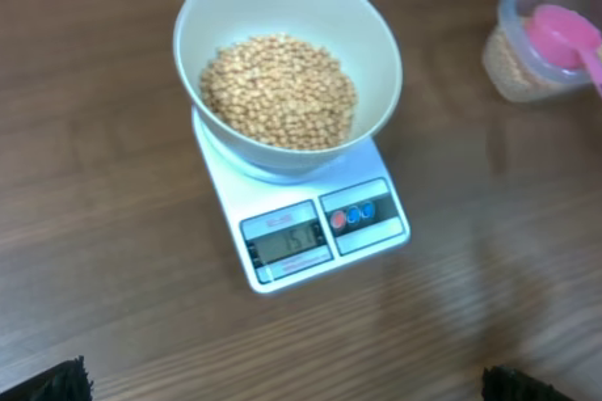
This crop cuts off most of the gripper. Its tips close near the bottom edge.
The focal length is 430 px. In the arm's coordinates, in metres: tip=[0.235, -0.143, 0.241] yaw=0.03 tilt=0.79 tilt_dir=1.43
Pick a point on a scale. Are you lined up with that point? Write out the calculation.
Scale: at (315, 220)
Going straight down, the gripper lands at: (242, 379)
Gap right in the image ≈ 0.055 m
Gap up in the image ≈ 0.130 m
Image right, in the arm's axes = (cos(yaw), sin(yaw)) = (cos(0.03), sin(0.03)) = (1.000, 0.030)
Image up, in the arm's axes = (-sin(yaw), cos(yaw)) = (-0.030, 1.000)
Move = gap right · image right + gap up · image up = 0.055 · (1.000, 0.030) + 0.130 · (-0.030, 1.000) = (0.051, 0.132) m
Target = tip + move = (0.235, -0.143) + (0.051, 0.132) = (0.286, -0.011) m
Length of the move = √(0.051² + 0.132²) = 0.142 m
Lined up (within 0.02 m)? 0.142 ≥ 0.02, so no
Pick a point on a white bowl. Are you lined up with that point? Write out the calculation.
White bowl: at (341, 25)
Going straight down, the gripper lands at: (242, 379)
Gap right in the image ≈ 0.067 m
Gap up in the image ≈ 0.287 m
Image right, in the arm's axes = (cos(yaw), sin(yaw)) = (cos(0.03), sin(0.03)) = (1.000, 0.030)
Image up, in the arm's axes = (-sin(yaw), cos(yaw)) = (-0.030, 1.000)
Move = gap right · image right + gap up · image up = 0.067 · (1.000, 0.030) + 0.287 · (-0.030, 1.000) = (0.058, 0.289) m
Target = tip + move = (0.235, -0.143) + (0.058, 0.289) = (0.293, 0.146) m
Length of the move = √(0.058² + 0.289²) = 0.295 m
Lined up (within 0.02 m)? 0.295 ≥ 0.02, so no
